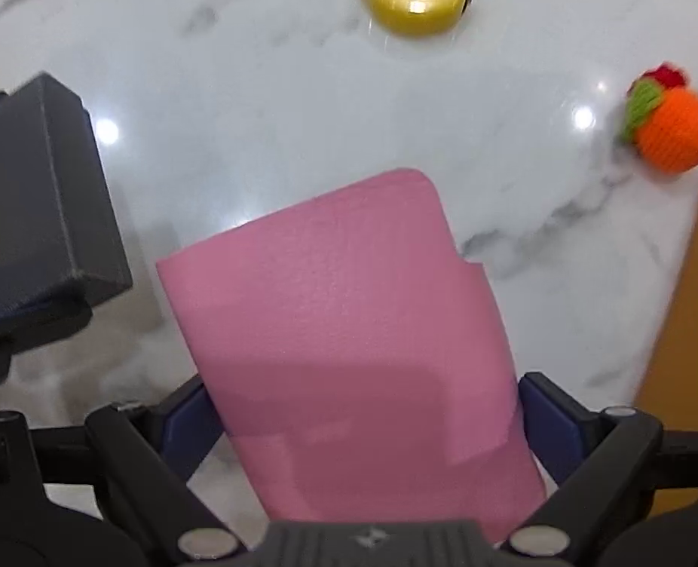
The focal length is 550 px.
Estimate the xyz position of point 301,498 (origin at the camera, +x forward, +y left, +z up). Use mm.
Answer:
(118, 11, -48)

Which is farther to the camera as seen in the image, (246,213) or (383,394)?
(246,213)

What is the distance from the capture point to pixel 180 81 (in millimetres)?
265

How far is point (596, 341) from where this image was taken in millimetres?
237

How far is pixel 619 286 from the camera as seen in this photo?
243mm

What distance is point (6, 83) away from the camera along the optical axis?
26.7 cm

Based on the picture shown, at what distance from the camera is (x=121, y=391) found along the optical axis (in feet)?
0.77

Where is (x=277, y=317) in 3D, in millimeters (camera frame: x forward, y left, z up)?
(116, 15, -7)

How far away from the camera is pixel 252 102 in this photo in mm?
262

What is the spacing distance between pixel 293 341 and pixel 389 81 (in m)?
0.19

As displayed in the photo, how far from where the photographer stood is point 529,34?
276mm

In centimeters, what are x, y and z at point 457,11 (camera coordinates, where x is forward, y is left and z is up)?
(25.9, -5.4, 13.8)

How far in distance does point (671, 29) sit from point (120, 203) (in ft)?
1.09

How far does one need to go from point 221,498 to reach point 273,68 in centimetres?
20.5

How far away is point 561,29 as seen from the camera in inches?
10.98

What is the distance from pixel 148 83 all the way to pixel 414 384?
0.23m

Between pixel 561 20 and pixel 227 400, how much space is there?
0.28m

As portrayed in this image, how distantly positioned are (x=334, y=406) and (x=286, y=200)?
5.98 inches

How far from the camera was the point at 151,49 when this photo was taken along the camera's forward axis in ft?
0.88

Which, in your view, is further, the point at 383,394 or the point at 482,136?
the point at 482,136

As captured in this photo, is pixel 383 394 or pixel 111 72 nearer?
pixel 383 394
